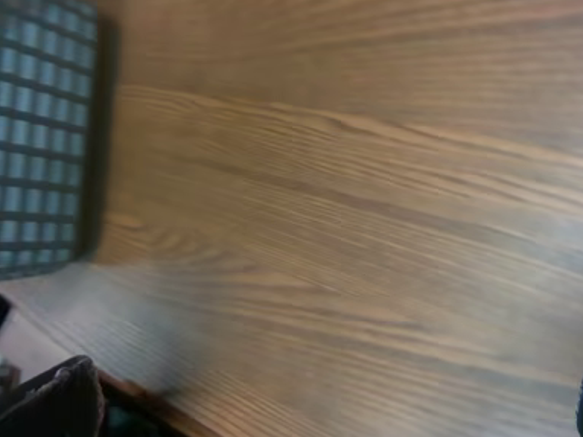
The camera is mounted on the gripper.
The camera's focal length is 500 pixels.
what's the real distance pixel <314, 58> to pixel <309, 116>
In inches, please. Roughly is fine. -> 2 inches.
How far away from the viewer does pixel <159, 213> sit? In inches, please. Roughly is fine. -> 24 inches.
What's the difference between how far pixel <212, 3> is and how far pixel <309, 116> is from the camera? In inches, please. Roughly is fine. -> 4 inches.
How far away does pixel <440, 8> sit from the point where this was shot? In inches, please. Roughly is fine. -> 16 inches.
Tell me how far into the scene pixel <542, 364> sits, measured from the camera. In inches, please. Roughly is fine. -> 14 inches.
the depth at pixel <341, 218>? In inches, please. Roughly is fine. -> 18 inches.
how far is pixel <341, 218> from pixel <159, 213> in real life
In inches, please. Roughly is fine. -> 10 inches.
